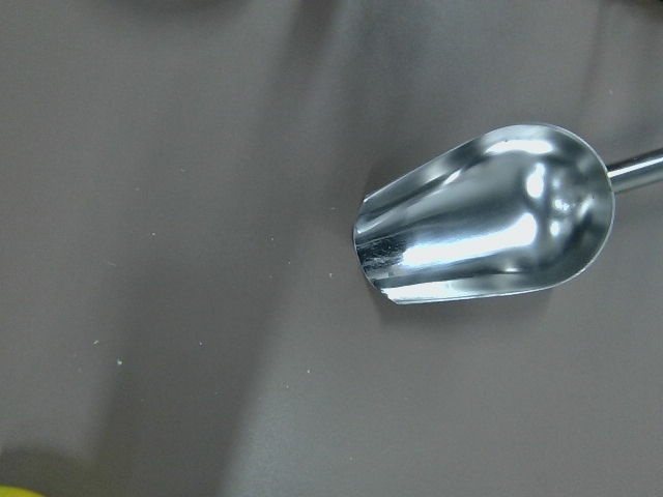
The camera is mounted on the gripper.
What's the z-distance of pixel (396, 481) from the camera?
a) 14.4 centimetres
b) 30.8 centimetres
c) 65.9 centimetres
b)
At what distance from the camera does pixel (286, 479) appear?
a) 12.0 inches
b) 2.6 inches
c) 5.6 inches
a)
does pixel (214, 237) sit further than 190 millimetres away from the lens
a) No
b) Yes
b)
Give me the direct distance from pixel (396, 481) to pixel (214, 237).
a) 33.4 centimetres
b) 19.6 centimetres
b)
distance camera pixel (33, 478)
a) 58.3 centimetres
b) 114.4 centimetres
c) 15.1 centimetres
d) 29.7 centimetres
d)
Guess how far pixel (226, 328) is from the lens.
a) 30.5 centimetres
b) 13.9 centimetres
a)
